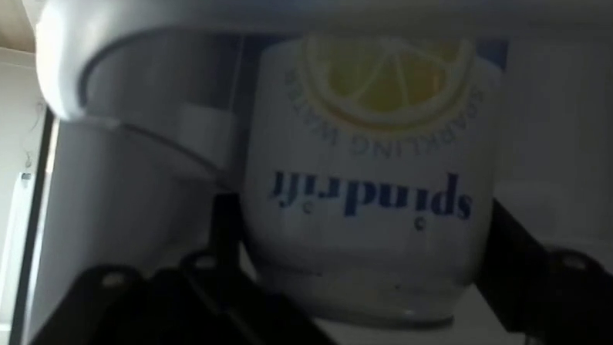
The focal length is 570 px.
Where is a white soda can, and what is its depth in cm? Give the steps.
Position in the image: (369, 177)
Endpoints: (247, 166), (492, 188)
Size in pixels = √((492 - 247)² + (188 - 166)²) = 246 px
True size ≈ 5.7 cm
Depth = focal length · true size / size in pixels = 570 · 5.7 / 246 = 13.2 cm
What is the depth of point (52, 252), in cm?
11.8
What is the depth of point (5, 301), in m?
5.052
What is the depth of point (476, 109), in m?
0.126
